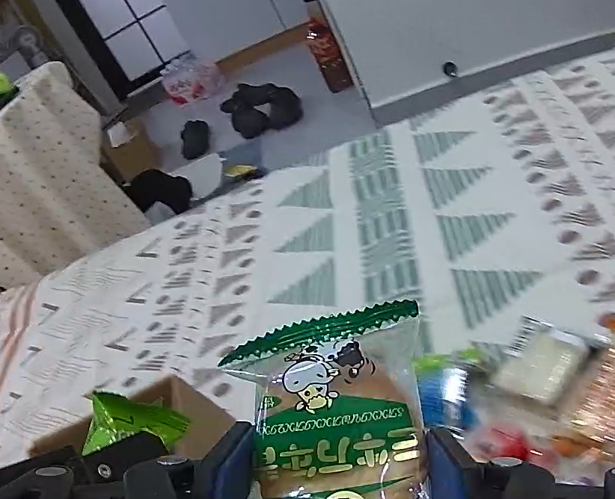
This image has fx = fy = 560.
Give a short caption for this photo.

A gripper holding a packaged snack over a patterned bed.

the depth at the box at (x=206, y=408)? I need it in cm.

The image puts the box at (x=206, y=408) at a depth of 35.1 centimeters.

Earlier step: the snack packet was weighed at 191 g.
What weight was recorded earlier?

191 g

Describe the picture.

A gripper holds a green and clear snack packet with a cartoon cow above a patterned bedspread, with more packets and a cardboard box nearby.

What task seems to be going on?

Picking up and sorting packaged snacks

